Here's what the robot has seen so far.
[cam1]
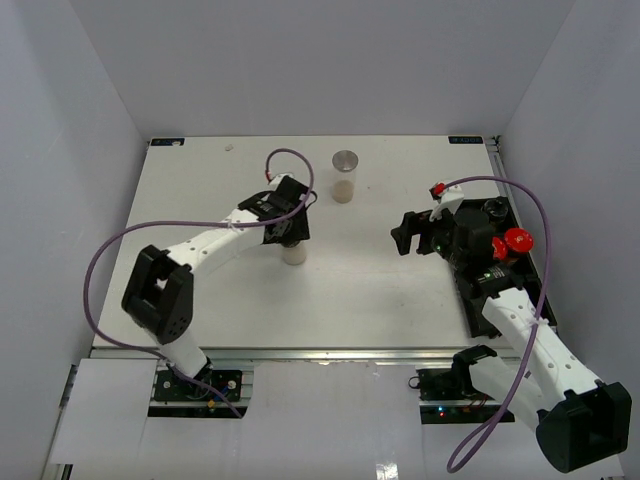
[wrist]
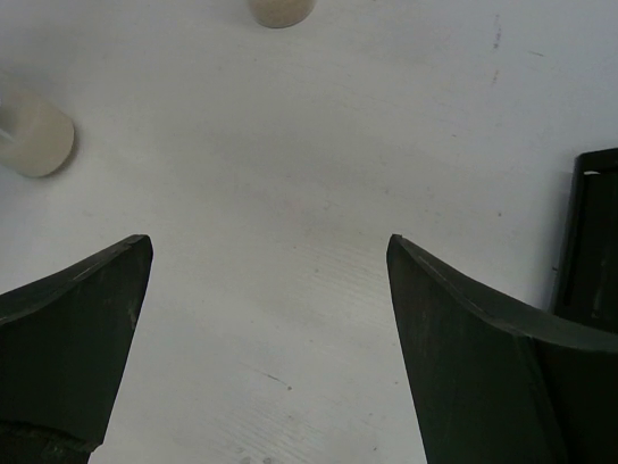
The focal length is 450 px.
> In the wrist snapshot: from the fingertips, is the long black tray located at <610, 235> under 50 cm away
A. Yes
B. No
A
